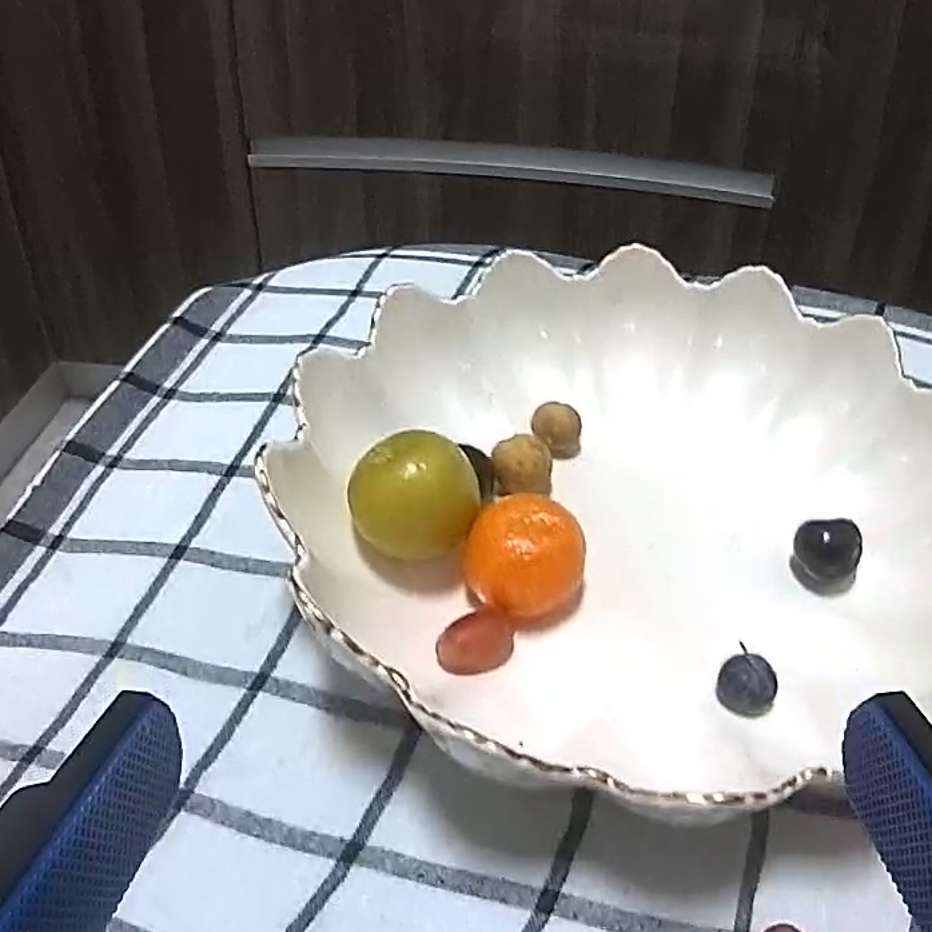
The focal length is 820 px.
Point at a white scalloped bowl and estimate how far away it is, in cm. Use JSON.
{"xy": [896, 414], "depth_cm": 33.6}
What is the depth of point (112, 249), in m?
0.967
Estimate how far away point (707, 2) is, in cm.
68.1
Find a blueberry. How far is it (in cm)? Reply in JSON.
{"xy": [745, 684], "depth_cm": 26.6}
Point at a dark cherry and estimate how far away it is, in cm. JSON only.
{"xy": [825, 554], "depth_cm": 30.4}
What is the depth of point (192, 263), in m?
0.968
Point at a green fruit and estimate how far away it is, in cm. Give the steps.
Location: (411, 494)
Edges: (413, 430), (413, 569)
Apparent size = 569 - 430 = 139 px
Physical size ~ 5.0 cm
Depth = focal length * physical size / apparent size = 820 * 5.0 / 139 = 29.5 cm
